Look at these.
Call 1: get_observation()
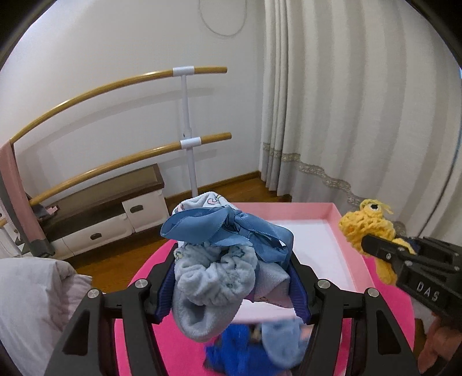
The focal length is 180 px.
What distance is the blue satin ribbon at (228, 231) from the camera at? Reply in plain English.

9.2cm, roughly.

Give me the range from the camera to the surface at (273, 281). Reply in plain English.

Maybe 8.3cm.

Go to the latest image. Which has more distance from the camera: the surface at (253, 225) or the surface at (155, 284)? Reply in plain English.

The surface at (253, 225), I'd say.

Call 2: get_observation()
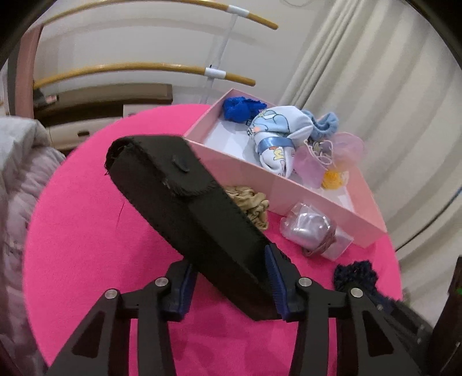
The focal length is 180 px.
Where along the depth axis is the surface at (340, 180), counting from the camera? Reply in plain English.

Close to 28.3cm.

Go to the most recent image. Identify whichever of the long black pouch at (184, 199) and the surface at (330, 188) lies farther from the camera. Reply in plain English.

It's the surface at (330, 188).

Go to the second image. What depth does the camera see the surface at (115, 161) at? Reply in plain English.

It's about 7.0cm away.

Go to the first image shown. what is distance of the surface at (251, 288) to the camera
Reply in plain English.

Roughly 7.7cm from the viewpoint.

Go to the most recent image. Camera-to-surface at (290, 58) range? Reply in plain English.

Roughly 100.8cm.

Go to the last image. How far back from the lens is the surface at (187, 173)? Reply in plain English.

I'd estimate 8.2cm.

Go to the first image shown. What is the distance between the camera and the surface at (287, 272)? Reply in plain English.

Roughly 9.0cm.

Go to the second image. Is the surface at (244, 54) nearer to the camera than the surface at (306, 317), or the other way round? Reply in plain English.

I'd say the surface at (306, 317).

